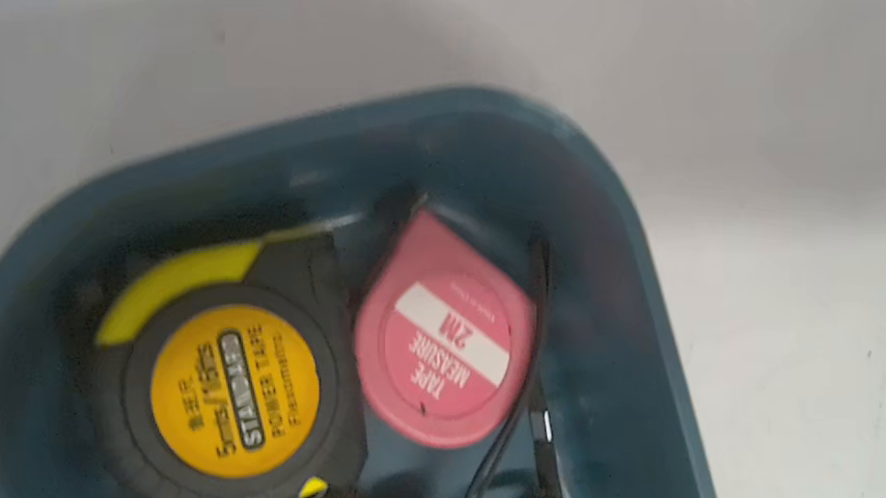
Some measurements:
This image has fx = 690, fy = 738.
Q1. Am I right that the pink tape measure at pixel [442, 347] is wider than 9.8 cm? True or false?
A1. False

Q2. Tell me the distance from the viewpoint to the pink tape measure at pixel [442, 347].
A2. 218 mm

